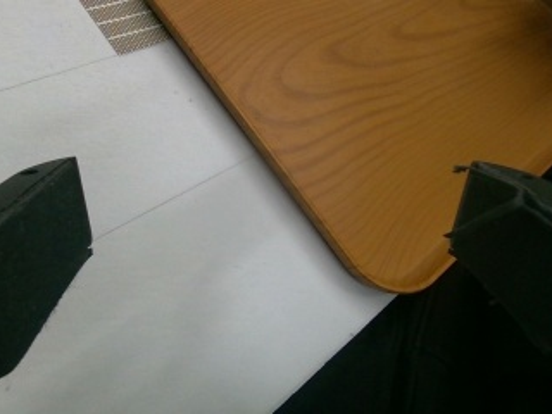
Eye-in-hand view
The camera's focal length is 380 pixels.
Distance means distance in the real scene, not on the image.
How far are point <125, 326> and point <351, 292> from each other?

11.2 centimetres

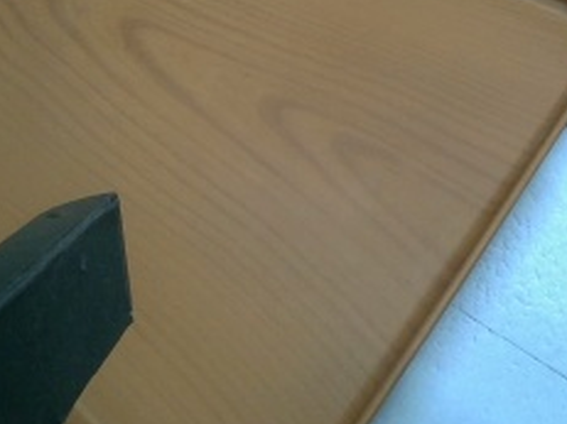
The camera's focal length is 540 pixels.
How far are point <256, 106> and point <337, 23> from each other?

5.9 centimetres

